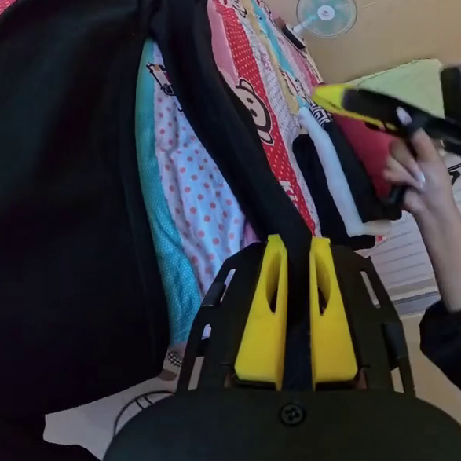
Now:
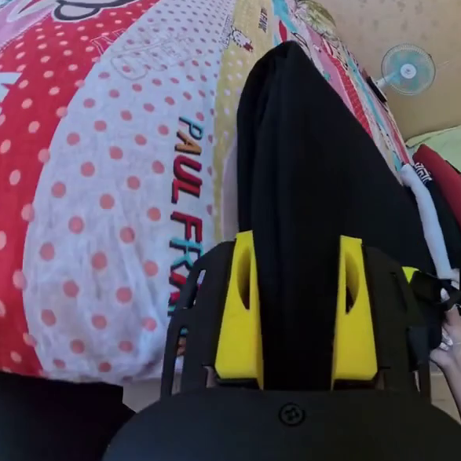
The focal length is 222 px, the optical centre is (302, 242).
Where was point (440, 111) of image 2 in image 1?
[370, 53]
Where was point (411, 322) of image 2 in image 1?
on the gripper
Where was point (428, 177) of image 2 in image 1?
[326, 120]
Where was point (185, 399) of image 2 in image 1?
on the gripper
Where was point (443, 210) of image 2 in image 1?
[346, 155]
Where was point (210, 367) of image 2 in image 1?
on the gripper
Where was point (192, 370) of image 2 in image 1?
on the gripper
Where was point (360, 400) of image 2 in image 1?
on the gripper
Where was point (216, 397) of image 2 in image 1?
on the gripper
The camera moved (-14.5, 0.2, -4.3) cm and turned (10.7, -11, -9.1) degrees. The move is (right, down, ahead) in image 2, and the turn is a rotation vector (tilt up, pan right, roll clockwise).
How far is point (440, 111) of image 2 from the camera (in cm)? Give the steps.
Same point in image 1: (370, 53)
Lens distortion: too large to triangulate
Depth by eye ~ 144.2 cm
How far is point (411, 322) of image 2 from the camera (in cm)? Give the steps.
Same point in image 1: it moves with the camera, so can't triangulate
Depth by eye ~ 7.5 cm
